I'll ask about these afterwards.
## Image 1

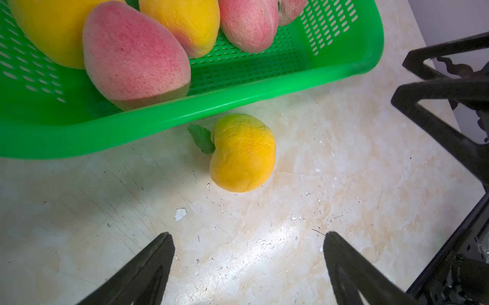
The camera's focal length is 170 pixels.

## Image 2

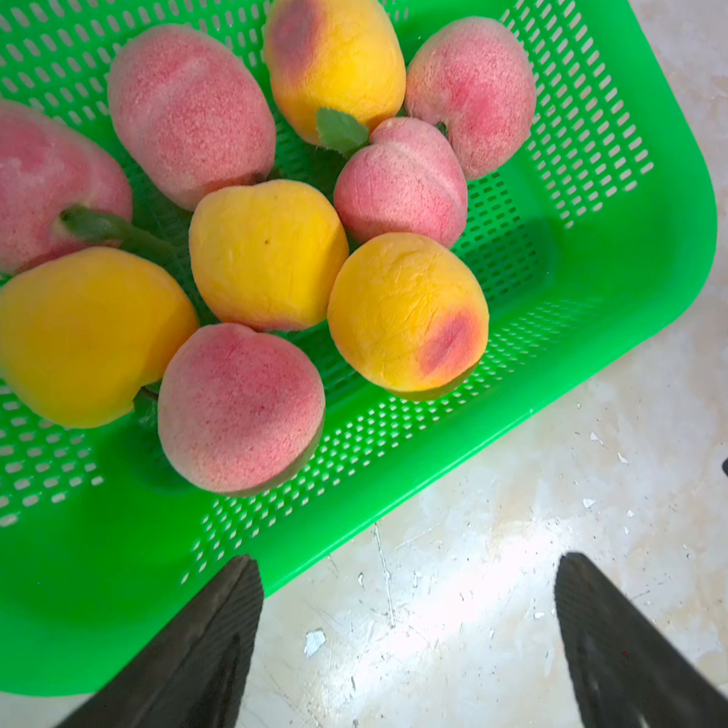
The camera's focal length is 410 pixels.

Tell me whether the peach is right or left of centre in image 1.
Left.

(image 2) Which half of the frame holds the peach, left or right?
Left.

